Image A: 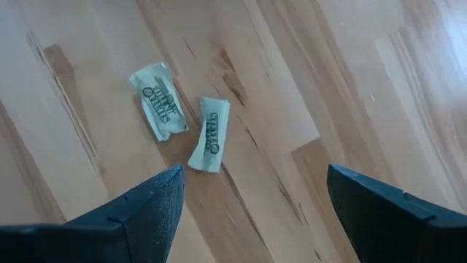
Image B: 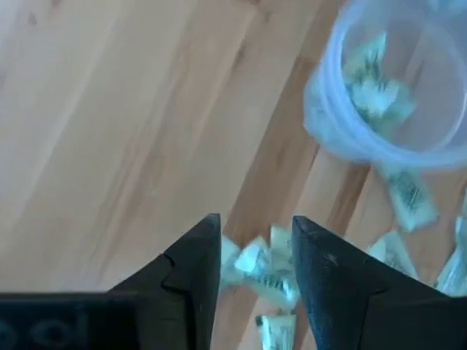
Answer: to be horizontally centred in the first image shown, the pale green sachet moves right.
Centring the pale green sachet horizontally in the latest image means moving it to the left.
